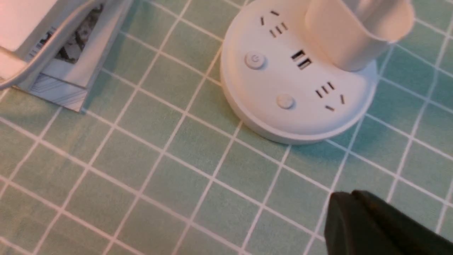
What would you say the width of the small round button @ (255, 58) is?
0.016 meters
